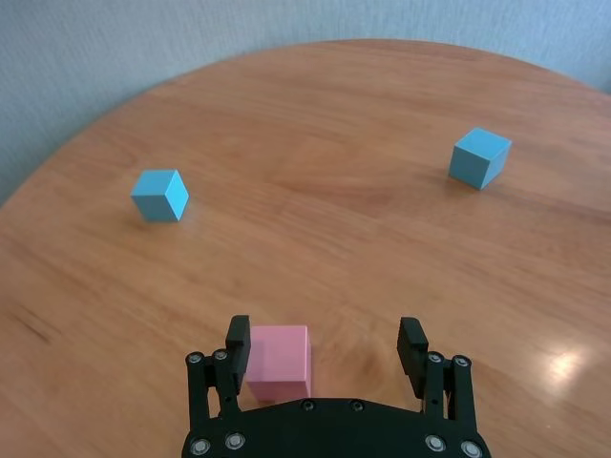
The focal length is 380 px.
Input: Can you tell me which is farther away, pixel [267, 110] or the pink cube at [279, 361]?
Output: Pixel [267, 110]
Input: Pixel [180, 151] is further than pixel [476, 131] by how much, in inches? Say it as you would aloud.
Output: Three inches
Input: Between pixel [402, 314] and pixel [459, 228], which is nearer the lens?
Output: Pixel [402, 314]
